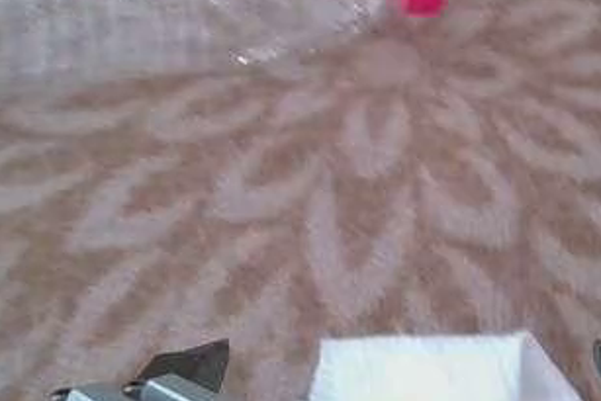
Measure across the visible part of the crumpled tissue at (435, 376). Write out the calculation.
True size ≈ 8.4 cm
Opposite edges: (314, 376), (564, 376)
Apparent size = 564 - 314 = 250 px
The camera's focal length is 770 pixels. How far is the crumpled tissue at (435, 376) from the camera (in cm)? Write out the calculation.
Depth = focal length × true size / apparent size = 770 × 8.4 / 250 = 25.9 cm
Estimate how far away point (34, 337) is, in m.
0.270
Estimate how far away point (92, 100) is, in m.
0.341
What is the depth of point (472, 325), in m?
0.271
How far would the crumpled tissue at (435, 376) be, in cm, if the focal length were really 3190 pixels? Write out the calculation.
Depth = focal length × true size / apparent size = 3190 × 8.4 / 250 = 107.2 cm
